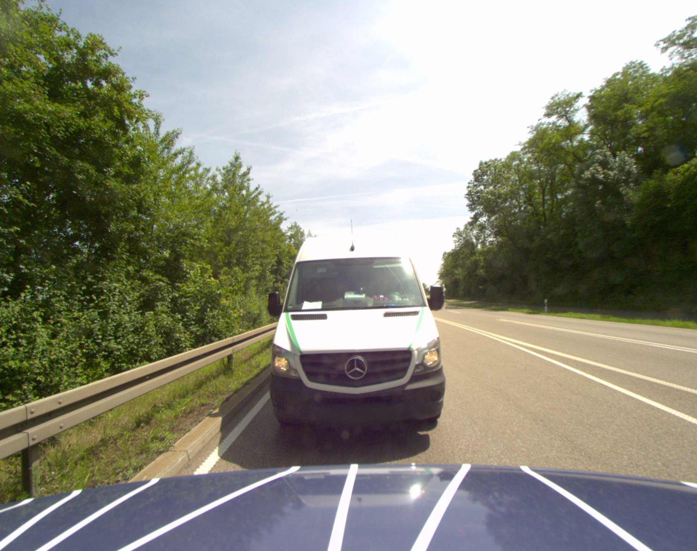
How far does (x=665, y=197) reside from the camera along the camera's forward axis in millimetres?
19919

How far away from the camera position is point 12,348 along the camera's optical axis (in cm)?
469

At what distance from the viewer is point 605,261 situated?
91.0ft

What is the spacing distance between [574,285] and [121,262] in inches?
1384

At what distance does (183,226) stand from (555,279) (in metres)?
36.2

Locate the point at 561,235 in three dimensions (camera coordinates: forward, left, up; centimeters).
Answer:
(3046, -1973, 361)

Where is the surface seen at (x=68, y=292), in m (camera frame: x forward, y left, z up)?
(5.75, 4.75, -0.31)

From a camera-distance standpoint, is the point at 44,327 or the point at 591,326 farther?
the point at 591,326

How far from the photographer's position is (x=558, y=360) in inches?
296

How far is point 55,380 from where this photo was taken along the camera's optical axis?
518cm

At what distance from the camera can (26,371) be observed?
472cm

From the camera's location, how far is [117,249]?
23.8 feet

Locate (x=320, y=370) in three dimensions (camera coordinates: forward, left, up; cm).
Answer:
(307, 26, -89)

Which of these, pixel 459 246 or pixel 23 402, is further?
pixel 459 246

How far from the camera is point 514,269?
43.3 meters

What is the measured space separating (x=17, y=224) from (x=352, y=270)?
213 inches

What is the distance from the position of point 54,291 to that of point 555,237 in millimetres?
37924

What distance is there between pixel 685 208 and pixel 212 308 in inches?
1009

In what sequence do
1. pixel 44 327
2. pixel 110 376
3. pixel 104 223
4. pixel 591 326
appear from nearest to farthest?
pixel 44 327, pixel 110 376, pixel 104 223, pixel 591 326

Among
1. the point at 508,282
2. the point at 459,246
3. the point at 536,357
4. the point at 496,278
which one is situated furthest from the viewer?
the point at 459,246

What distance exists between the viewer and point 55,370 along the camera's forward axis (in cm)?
524

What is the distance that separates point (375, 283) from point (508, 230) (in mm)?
42708
